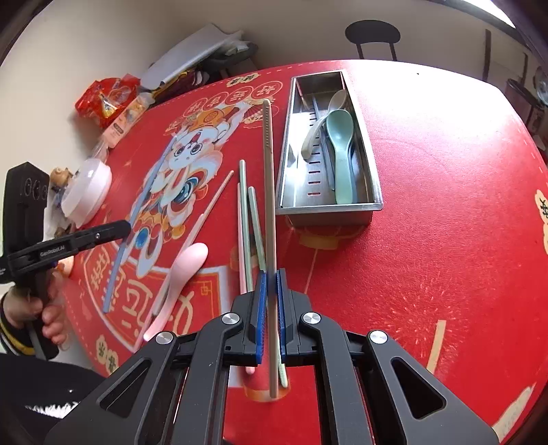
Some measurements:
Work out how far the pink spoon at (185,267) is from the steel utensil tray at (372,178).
21.6 centimetres
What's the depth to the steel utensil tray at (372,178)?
16.9 centimetres
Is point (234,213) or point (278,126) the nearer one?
point (234,213)
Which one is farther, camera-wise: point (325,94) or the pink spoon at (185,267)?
point (325,94)
